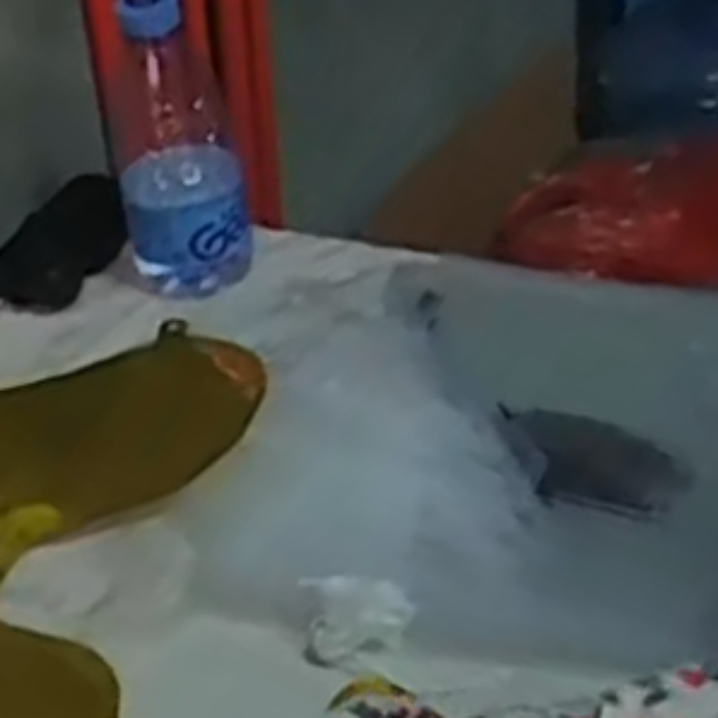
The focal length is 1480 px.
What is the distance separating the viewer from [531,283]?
755 mm

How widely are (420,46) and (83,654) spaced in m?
1.089

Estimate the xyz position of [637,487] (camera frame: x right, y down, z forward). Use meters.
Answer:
(0.115, 0.053, 0.621)

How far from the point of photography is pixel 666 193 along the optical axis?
132.3 centimetres

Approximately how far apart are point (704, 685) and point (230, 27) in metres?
0.737

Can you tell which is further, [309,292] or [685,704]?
[309,292]

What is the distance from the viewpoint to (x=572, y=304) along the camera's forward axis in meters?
0.751

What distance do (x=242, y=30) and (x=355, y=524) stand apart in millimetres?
464

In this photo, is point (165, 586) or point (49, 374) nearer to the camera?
point (165, 586)

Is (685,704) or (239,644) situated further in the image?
(239,644)

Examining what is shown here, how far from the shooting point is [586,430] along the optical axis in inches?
25.77

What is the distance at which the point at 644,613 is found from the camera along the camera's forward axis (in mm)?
571

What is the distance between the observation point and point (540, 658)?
0.570 m

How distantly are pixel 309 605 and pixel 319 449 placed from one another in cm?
7.9

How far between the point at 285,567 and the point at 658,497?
0.512 feet

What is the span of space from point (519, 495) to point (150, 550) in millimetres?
159

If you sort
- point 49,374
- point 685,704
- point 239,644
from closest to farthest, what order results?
point 685,704 < point 239,644 < point 49,374

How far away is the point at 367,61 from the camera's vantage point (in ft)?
5.021

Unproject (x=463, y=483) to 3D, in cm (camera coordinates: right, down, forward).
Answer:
(4.4, 5.2, 62.7)

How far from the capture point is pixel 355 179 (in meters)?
1.544

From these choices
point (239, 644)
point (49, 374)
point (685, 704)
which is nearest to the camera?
point (685, 704)

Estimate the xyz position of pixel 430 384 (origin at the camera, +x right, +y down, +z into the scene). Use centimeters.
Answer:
(3.1, 1.1, 66.2)

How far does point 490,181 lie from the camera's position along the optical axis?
5.361 ft
